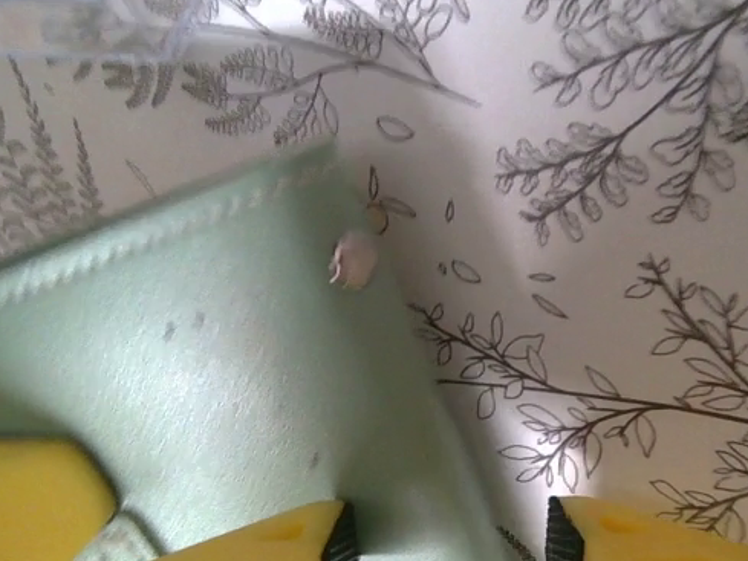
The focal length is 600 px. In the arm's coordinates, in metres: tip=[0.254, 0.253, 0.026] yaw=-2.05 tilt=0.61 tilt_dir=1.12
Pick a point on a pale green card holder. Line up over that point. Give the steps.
Pale green card holder: pixel (237, 389)
Where the gripper would land: (469, 505)
Error right in the image: about -0.029 m
Error up in the image: about 0.022 m
Image right, in the arm's axes = (cos(yaw), sin(yaw)) = (cos(-2.05), sin(-2.05)) = (-0.461, -0.887)
Image up, in the arm's axes = (-sin(yaw), cos(yaw)) = (0.887, -0.461)
Move = error right * image right + error up * image up = -0.029 * (-0.461, -0.887) + 0.022 * (0.887, -0.461) = (0.033, 0.016) m
Target = tip + move = (0.254, 0.253) + (0.033, 0.016) = (0.287, 0.269) m
Length of the move = sqrt(0.033^2 + 0.016^2) = 0.037 m
Already lined up (within 0.02 m)? 0.037 >= 0.02, so no
